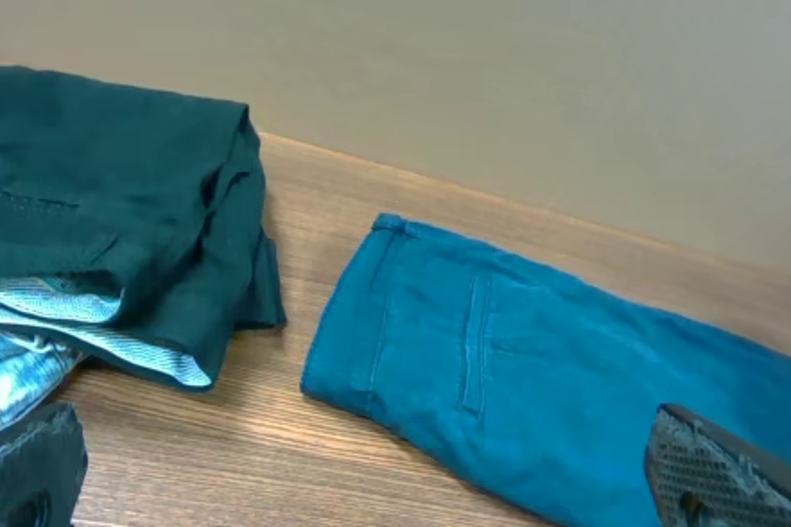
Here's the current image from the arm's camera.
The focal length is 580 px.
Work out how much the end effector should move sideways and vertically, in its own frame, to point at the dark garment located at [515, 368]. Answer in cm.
right 9.6 cm; down 18.0 cm

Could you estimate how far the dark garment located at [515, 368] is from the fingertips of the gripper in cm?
30.9 cm

